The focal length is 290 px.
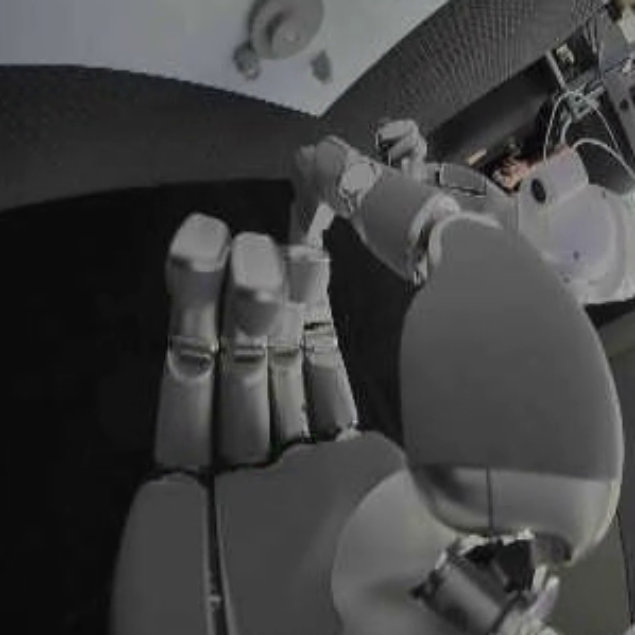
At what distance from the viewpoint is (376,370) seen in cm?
117.0

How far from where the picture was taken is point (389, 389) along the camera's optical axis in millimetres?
1194

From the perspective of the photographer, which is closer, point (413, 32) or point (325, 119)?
point (413, 32)

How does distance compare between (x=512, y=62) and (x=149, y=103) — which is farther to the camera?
(x=512, y=62)

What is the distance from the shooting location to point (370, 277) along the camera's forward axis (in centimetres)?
128.9

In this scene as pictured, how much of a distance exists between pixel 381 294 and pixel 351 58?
1.111 m

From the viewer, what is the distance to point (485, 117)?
992 millimetres

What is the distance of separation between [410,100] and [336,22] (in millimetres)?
273

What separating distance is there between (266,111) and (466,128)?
1.171 metres

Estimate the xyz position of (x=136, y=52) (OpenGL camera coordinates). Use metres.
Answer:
(-0.133, 0.139, -0.144)

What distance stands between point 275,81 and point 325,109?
4.33 inches

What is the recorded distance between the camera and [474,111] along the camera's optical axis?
998mm

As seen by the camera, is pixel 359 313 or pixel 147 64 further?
pixel 359 313

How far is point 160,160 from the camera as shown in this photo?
0.272 m

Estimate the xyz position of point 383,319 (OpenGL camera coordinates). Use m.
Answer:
(0.300, -0.010, -1.293)

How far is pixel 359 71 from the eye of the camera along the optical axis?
284 millimetres

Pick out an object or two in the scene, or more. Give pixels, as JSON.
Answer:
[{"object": "black counter", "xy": [52, 251]}]

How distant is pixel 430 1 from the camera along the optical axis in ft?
0.655
